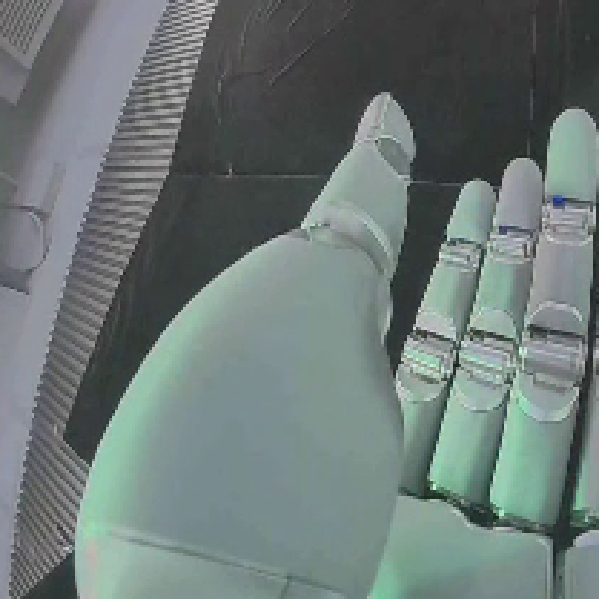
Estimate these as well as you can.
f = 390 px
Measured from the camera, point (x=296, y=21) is 103 centimetres away.
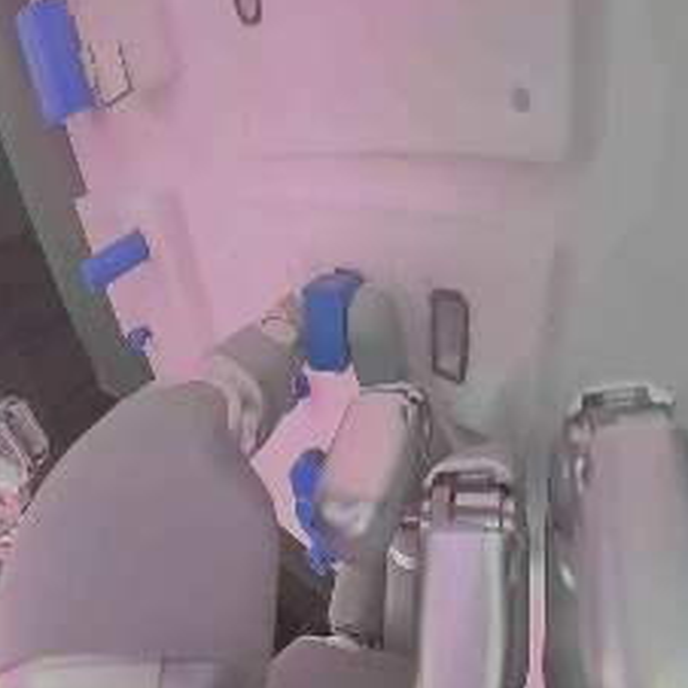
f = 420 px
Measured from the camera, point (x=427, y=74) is 9 centimetres away.
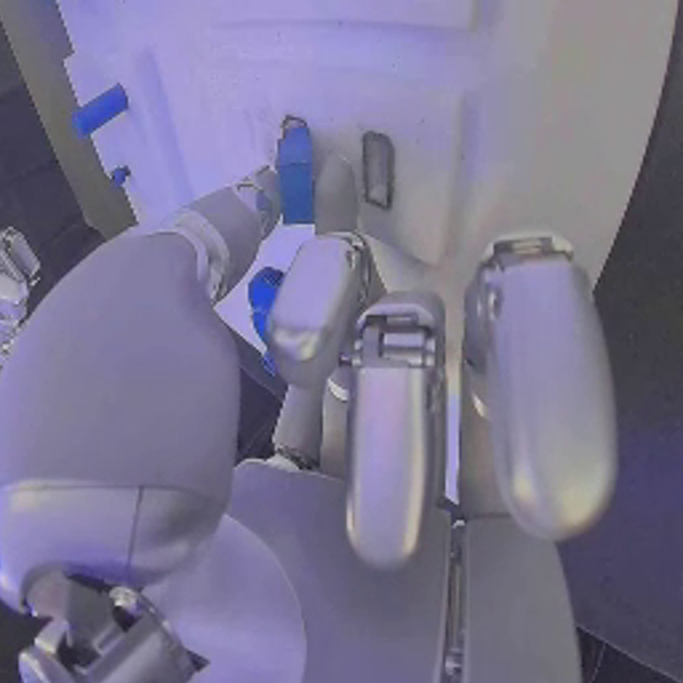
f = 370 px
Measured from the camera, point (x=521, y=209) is 11 centimetres away.
